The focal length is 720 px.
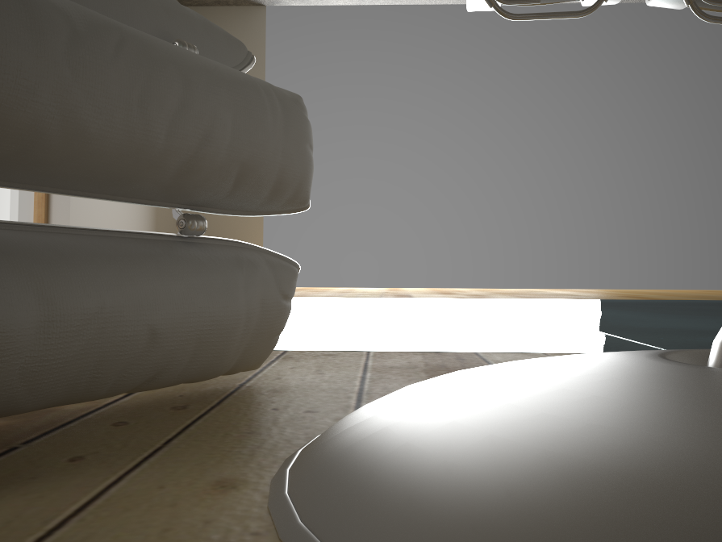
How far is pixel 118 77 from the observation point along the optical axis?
0.47 meters

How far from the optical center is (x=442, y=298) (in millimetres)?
3380

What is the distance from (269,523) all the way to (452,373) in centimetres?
18

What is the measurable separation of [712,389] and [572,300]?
3049 millimetres

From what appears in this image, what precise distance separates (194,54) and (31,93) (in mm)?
183

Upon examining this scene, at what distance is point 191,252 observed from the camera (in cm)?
62

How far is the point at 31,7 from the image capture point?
1.35 feet

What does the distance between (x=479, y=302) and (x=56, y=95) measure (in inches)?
105

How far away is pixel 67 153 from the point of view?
46cm

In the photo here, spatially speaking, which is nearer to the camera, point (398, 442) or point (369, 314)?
point (398, 442)

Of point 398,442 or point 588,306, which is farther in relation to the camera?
point 588,306

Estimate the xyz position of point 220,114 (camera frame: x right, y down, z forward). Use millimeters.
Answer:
(-111, -124, 559)

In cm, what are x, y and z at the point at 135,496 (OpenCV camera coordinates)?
(-11, 11, 37)

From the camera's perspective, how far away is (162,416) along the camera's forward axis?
57cm

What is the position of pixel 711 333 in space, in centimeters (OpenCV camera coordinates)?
(69, 12, 141)

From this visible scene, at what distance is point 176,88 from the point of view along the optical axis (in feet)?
1.70

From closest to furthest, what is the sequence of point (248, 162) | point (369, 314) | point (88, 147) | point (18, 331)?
point (18, 331) < point (88, 147) < point (248, 162) < point (369, 314)

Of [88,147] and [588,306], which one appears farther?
[588,306]

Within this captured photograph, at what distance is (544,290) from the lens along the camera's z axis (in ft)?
17.5

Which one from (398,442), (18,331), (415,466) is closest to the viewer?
(415,466)

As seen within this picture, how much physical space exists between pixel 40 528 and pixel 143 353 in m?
0.23

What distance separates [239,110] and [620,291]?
5053 millimetres

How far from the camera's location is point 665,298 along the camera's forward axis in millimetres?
3724
